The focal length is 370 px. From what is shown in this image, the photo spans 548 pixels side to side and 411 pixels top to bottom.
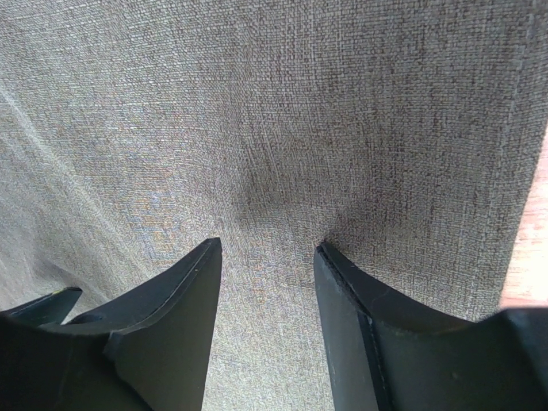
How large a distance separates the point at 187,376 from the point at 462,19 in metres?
0.112

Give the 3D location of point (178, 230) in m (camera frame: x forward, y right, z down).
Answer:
(0.186, -0.048, 0.012)

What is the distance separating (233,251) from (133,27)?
0.335ft

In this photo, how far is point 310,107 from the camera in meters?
0.120

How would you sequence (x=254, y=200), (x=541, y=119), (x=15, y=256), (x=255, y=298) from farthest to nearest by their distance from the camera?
(x=15, y=256) > (x=255, y=298) > (x=254, y=200) > (x=541, y=119)

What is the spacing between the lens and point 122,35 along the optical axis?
13.7 centimetres

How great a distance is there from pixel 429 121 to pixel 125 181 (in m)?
0.142

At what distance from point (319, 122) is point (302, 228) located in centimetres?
4.6

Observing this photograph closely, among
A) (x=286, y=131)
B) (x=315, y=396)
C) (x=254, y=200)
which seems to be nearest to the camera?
(x=286, y=131)

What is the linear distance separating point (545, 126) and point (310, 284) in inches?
4.13

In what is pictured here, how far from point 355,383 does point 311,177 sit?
0.071m

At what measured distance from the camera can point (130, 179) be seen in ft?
0.593

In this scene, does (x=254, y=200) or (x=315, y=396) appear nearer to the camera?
(x=254, y=200)

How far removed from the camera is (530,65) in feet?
0.295

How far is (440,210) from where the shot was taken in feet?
0.393

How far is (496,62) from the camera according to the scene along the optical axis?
0.092 m

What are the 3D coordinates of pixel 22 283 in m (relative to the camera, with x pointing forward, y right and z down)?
(0.334, -0.230, 0.071)

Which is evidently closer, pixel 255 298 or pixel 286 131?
pixel 286 131

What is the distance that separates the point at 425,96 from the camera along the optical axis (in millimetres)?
104

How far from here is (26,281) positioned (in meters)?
0.326

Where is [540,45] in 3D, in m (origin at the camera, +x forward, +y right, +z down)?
(0.087, 0.063, -0.038)

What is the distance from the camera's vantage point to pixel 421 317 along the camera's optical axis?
7.2cm

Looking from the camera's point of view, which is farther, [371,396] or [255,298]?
[255,298]
